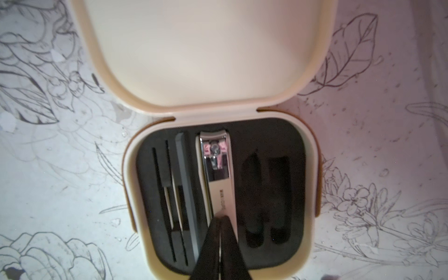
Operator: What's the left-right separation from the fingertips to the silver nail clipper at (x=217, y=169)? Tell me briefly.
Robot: Looks like 0.1 in to the left.
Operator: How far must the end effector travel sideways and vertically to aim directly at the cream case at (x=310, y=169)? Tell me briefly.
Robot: Shift 2.0 in to the right and 1.2 in up.
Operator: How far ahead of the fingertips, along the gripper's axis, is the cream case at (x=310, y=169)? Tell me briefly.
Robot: 0.4 in along the approach axis.
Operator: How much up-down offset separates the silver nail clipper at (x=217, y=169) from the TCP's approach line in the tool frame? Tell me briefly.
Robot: The silver nail clipper at (x=217, y=169) is 1.3 in up.
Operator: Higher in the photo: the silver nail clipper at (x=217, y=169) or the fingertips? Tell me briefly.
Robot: In the photo, the silver nail clipper at (x=217, y=169) appears higher than the fingertips.
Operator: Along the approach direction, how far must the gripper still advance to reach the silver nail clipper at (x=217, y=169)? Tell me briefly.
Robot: Roughly 0.3 in.
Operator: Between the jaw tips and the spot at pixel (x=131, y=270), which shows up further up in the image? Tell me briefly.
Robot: The jaw tips are further up in the image.
